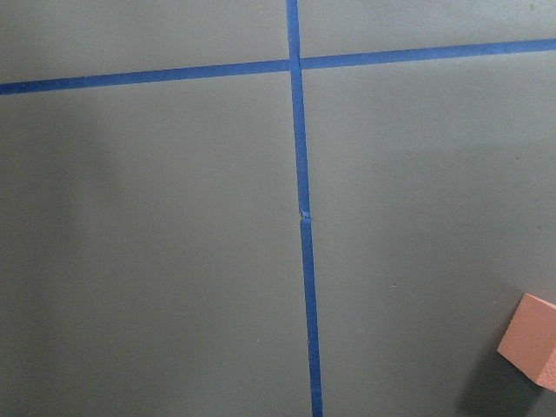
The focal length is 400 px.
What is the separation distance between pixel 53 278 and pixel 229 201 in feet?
0.60

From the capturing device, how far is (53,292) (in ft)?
1.25

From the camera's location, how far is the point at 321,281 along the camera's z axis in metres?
0.37

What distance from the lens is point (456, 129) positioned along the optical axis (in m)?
0.35

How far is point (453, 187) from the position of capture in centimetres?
35.9

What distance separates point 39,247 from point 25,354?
0.11m

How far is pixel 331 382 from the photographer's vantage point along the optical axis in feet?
1.24

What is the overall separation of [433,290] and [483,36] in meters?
0.23

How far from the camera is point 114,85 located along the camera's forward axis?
1.194ft

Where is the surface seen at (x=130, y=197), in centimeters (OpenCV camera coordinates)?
(-13.6, -1.2, 37.2)

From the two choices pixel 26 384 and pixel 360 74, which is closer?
pixel 360 74

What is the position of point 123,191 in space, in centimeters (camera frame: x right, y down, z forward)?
(-14.2, -1.8, 37.2)

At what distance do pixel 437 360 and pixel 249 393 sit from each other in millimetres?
178

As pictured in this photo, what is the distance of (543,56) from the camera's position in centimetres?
34.6

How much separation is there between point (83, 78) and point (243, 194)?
0.18 m

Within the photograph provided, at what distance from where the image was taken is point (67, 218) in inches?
14.80

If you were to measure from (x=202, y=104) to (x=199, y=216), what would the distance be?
101mm

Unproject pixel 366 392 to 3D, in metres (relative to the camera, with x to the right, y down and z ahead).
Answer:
(0.082, 0.170, 0.378)

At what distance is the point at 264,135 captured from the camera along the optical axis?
36.2 cm

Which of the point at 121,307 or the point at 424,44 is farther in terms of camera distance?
the point at 121,307

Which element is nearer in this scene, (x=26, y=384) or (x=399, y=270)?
(x=399, y=270)
